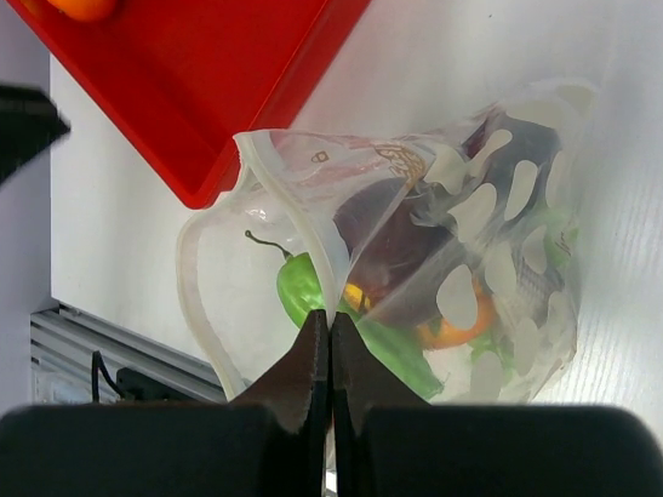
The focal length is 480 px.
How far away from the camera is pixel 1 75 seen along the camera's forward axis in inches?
24.16

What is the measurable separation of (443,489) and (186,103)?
1.757ft

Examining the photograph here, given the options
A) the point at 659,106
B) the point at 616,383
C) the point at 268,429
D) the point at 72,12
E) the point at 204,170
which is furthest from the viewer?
the point at 72,12

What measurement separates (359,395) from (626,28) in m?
0.348

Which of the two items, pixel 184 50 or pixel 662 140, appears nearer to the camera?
pixel 662 140

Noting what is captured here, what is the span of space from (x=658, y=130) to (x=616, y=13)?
0.273 ft

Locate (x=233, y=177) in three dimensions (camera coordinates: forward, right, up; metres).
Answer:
(0.424, -0.087, 0.063)

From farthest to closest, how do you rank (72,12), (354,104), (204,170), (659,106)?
(72,12), (204,170), (354,104), (659,106)

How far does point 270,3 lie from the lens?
445mm

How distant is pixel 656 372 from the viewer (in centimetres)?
32.8

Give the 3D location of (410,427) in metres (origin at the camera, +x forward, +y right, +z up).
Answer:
(0.033, 0.005, -0.012)

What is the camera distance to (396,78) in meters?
0.397

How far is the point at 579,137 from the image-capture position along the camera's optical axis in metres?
0.335

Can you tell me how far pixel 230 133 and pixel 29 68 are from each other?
360 mm

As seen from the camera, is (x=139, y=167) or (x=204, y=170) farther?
(x=139, y=167)

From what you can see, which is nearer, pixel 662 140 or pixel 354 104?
pixel 662 140

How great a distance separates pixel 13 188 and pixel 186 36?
35.2 centimetres

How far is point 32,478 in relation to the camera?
1.20 inches

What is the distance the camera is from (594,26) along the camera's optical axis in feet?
1.064

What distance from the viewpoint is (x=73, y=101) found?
60.7 centimetres

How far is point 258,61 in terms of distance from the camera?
1.505ft

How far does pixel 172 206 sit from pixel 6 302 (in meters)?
0.346

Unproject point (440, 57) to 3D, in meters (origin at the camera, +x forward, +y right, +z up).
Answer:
(0.377, 0.086, 0.151)
